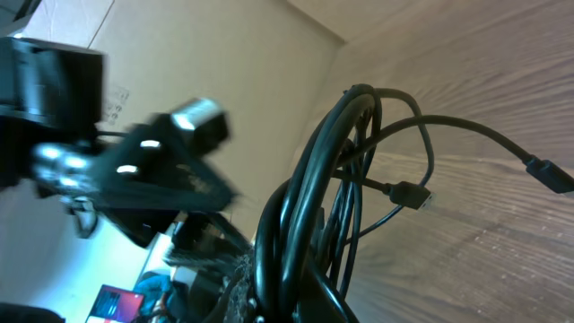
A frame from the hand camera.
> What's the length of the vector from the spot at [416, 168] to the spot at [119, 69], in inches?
32.7 inches
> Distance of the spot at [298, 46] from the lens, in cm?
98.7 centimetres
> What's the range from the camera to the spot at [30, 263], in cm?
328.4 centimetres
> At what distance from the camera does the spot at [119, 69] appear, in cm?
83.6 centimetres
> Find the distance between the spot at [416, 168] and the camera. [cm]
44.3 centimetres
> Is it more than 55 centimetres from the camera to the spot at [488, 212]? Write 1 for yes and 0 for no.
0
